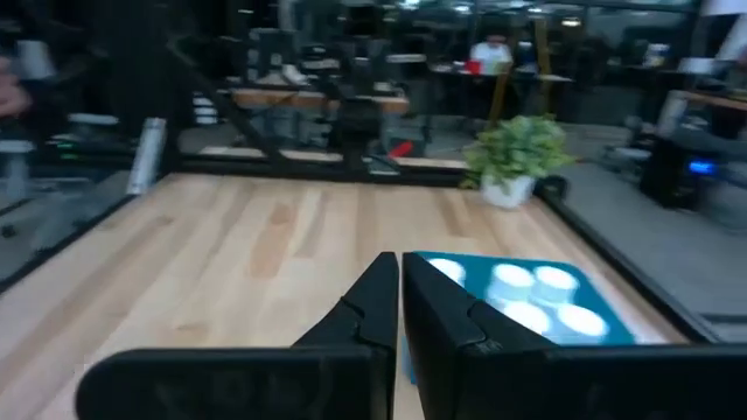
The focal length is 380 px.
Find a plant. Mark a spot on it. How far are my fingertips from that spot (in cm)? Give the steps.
Where the fingertips would meet: pixel (408, 271), depth: about 10.9 cm
Plant: pixel (515, 151), depth: about 63.3 cm
Forward = object depth - fingertip depth = 63.3 - 10.9 = 52.4 cm
Right of the fingertips: about 22.9 cm
Down from the fingertips: about -11.1 cm
Total distance = sqrt(forward^2 + right^2 + down^2) = sqrt(52.4^2 + 22.9^2 + (-11.1)^2) = 58.3 cm
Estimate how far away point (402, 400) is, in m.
0.32
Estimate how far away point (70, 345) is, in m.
0.34
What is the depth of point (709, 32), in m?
3.41
